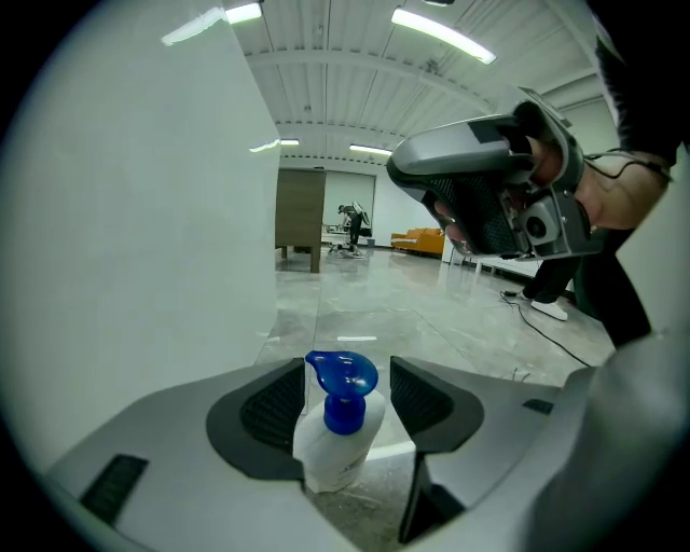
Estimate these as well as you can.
For this image, determine the depth of the spot at 394,206. I need it in centimetres. No need to be exact.
Answer: 464 centimetres
Please estimate how far the spot at 307,263 lies from the spot at 455,173. I need it in centimetres. No need to be exact.
Answer: 161 centimetres
Judging from the image, how far is the spot at 247,272 from the spot at 214,295, in centimetres? No need to be exact.
Answer: 12 centimetres
what is distance of the spot at 265,224 to the camera
I need it in centimetres. No need to be exact.
Answer: 39 centimetres
If I'm looking through this camera, how far away is the spot at 455,173, in centimetres? No need to be exact.
Answer: 7 centimetres
Taking 320 centimetres as the threshold, is the spot at 307,263 beyond it from the camera?
Answer: no
